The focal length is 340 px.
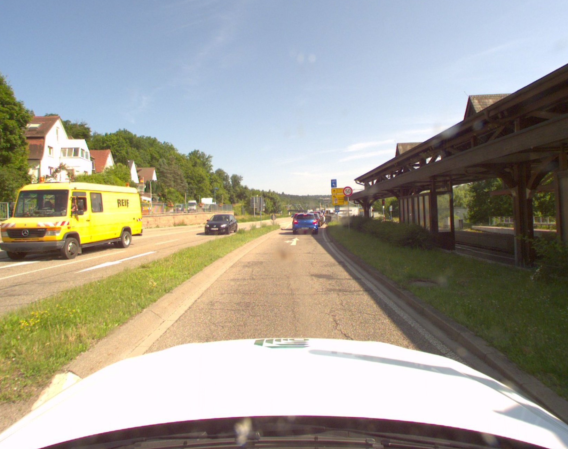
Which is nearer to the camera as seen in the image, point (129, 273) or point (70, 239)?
point (129, 273)

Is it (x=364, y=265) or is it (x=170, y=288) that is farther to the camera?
(x=364, y=265)

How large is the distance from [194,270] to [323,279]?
2916mm

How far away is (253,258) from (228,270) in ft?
7.28

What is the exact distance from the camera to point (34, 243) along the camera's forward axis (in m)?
10.7

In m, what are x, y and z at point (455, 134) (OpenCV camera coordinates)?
(7.64, -3.96, 15.04)

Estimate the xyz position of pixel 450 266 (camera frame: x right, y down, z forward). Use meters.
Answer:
(3.81, 0.95, 7.85)

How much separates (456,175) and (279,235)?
38.2 ft

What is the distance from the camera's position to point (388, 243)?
13.7m

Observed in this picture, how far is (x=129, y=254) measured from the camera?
39.3ft

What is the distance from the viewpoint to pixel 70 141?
42134mm

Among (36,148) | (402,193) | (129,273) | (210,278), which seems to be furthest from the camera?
(36,148)

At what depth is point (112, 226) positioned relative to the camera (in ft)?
45.7

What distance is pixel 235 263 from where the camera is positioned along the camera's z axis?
9.74m

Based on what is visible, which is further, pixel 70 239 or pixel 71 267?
pixel 70 239

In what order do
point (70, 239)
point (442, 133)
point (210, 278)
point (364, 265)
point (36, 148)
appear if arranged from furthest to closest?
point (36, 148)
point (442, 133)
point (70, 239)
point (364, 265)
point (210, 278)

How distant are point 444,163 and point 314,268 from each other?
5.78 metres

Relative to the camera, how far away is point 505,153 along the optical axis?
799 centimetres

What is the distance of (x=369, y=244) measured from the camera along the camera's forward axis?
13.1 m

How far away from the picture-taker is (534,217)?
10308 millimetres

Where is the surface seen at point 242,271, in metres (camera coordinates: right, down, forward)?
(-1.04, 1.14, 8.40)

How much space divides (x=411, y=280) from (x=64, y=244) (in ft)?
35.4

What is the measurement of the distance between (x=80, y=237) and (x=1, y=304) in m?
7.07
